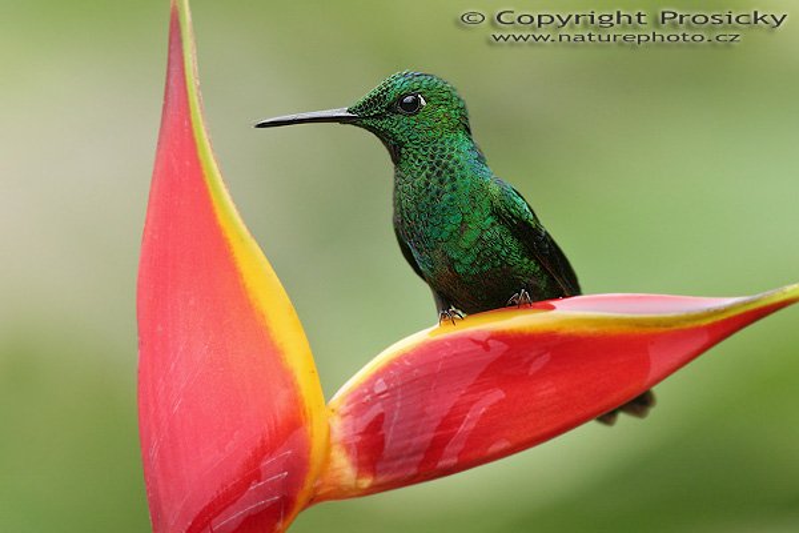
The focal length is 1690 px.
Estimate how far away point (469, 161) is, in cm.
36.5
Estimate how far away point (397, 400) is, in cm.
33.1
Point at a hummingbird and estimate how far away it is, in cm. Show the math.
Position in the image: (456, 207)
Opposite edges: (370, 92), (634, 415)
Size in pixels = sqrt((634 - 370)**2 + (415 - 92)**2) = 417 px
True size ~ 9.0 cm
Distance = focal length * true size / size in pixels = 1690 * 9.0 / 417 = 36.5 cm
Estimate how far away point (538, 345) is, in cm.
32.9
